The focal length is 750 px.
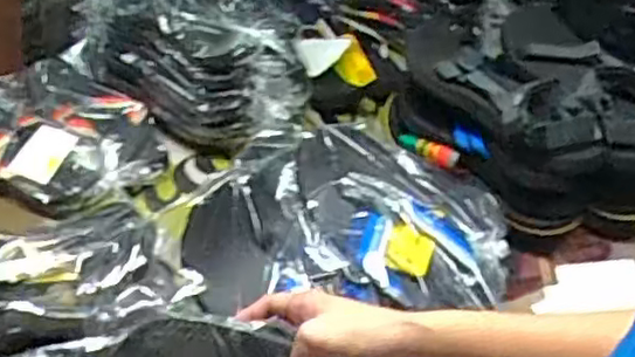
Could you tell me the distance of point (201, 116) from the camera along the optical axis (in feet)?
3.12

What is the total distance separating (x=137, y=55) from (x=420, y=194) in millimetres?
449

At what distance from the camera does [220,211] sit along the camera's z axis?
2.089ft

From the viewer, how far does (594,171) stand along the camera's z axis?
0.91m

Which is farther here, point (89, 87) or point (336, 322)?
point (89, 87)

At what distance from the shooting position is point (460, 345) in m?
0.51

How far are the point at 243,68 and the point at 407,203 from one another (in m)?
0.35

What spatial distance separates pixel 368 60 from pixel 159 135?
0.38m

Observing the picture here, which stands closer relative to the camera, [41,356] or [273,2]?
[41,356]

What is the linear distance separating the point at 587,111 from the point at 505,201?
0.14 m

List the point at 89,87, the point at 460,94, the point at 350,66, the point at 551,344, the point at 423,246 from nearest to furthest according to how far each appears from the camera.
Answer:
the point at 551,344
the point at 423,246
the point at 460,94
the point at 89,87
the point at 350,66

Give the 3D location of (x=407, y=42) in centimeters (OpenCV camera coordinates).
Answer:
(13.8, -21.8, 123.2)

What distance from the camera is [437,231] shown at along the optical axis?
678mm

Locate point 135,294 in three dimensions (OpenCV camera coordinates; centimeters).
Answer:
(-14.4, 9.1, 57.7)

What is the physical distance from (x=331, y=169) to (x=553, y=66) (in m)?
0.40

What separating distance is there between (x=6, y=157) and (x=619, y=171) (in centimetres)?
71.1

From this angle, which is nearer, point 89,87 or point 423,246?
point 423,246

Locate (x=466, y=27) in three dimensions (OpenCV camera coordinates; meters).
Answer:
(0.234, -0.247, 1.265)

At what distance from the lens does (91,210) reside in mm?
840

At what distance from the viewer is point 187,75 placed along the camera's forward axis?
3.081ft

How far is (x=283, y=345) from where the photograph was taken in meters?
0.55

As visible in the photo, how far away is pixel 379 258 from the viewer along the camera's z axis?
2.093ft

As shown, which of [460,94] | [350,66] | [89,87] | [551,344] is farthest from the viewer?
[350,66]
